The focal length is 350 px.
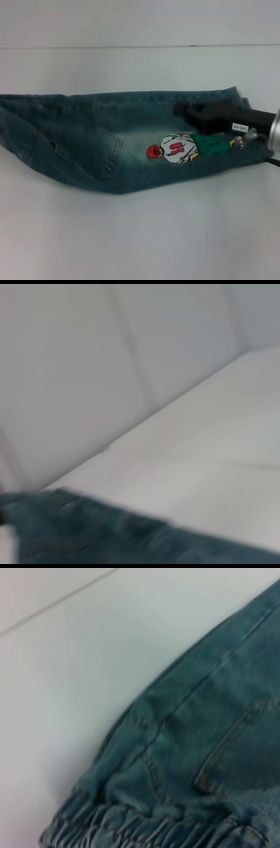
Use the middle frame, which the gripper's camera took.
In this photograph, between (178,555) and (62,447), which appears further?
(62,447)

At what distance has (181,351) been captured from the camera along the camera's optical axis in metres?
0.947

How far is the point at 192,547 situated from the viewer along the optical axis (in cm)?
37.4

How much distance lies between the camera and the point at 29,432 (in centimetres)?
74.8

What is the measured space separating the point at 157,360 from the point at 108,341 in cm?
14.8

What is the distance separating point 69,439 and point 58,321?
26.0cm

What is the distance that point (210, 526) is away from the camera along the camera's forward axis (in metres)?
0.407

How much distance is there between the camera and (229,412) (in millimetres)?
721

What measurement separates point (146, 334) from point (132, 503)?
19.05 inches

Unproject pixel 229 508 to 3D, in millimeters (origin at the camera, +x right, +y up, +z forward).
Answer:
(105, -101, 423)

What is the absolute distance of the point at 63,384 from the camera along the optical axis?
2.549 feet

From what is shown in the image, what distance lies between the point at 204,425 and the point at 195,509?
289 millimetres

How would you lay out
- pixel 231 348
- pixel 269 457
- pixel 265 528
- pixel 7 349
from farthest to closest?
pixel 231 348
pixel 7 349
pixel 269 457
pixel 265 528

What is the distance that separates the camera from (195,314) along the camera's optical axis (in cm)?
95.6

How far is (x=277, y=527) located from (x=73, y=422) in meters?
0.538

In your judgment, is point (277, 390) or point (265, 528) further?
point (277, 390)

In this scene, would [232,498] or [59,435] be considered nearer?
[232,498]

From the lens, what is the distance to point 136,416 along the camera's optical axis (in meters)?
0.893

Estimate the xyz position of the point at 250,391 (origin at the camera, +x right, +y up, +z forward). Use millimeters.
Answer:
(243, 72, 785)

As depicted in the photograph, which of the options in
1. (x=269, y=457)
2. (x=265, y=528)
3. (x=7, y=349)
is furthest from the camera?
(x=7, y=349)

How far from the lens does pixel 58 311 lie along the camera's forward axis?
2.474 ft

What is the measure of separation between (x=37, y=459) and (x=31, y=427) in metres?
0.072

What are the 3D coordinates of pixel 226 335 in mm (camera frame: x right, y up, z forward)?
(249, 254, 1029)
